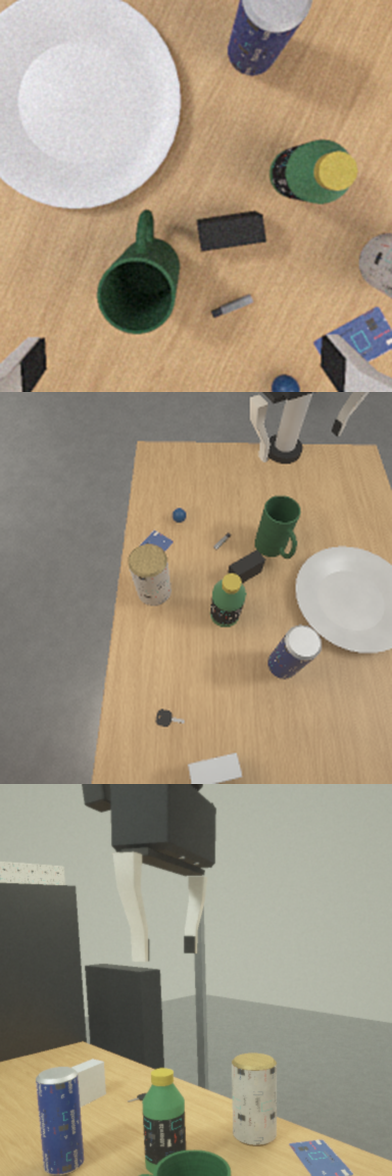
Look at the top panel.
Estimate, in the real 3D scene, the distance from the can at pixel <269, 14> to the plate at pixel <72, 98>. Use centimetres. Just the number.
23.2
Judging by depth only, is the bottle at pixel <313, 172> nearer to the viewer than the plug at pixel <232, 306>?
Yes.
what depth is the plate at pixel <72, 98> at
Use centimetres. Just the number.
42.6
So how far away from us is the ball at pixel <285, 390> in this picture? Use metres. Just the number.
0.416
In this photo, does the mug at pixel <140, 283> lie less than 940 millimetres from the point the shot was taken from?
Yes.
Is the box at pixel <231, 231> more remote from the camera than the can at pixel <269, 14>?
Yes.
